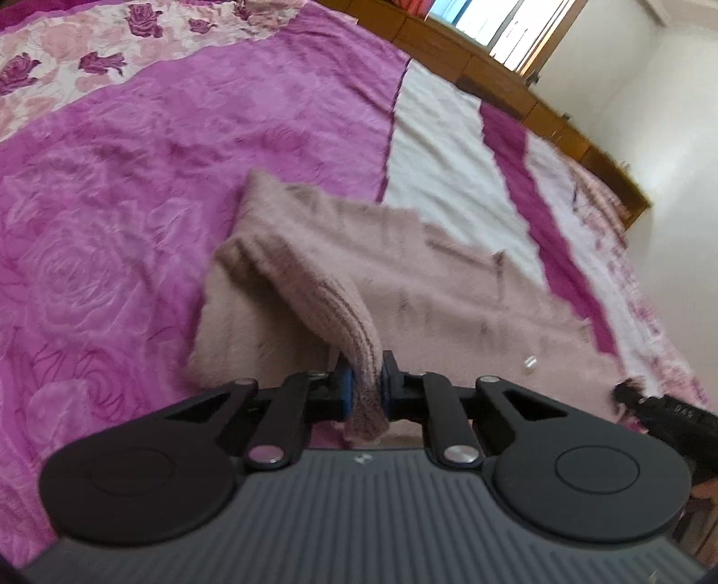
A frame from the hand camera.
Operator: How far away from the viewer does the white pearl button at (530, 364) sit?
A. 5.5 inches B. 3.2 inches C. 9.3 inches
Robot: C
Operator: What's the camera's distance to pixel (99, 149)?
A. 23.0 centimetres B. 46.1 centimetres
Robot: A
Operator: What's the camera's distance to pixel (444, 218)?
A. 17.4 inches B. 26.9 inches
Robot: A
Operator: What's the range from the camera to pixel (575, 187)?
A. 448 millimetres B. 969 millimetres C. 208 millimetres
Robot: B
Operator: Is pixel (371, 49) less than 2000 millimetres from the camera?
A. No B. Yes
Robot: B
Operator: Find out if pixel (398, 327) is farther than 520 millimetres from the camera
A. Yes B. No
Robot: B
